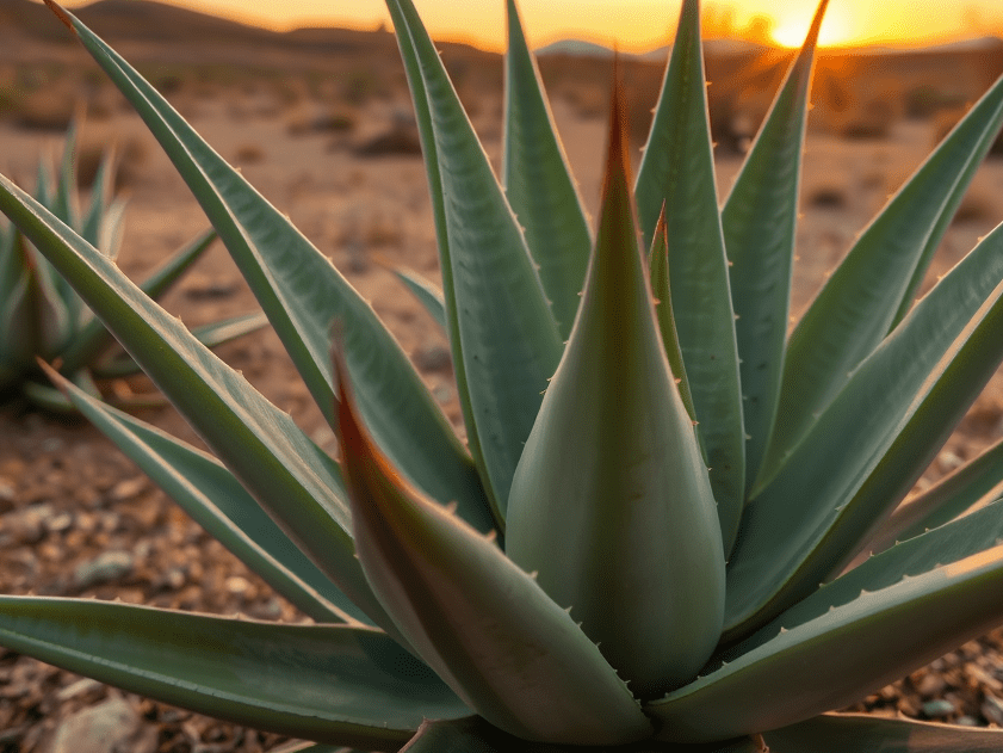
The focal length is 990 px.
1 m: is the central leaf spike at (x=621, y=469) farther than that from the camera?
no
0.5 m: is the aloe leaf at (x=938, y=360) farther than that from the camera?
yes
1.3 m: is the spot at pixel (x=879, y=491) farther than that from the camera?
no
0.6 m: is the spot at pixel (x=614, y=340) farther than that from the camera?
no
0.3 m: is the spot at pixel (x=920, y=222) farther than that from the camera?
yes
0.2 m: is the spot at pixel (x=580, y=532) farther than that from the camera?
yes
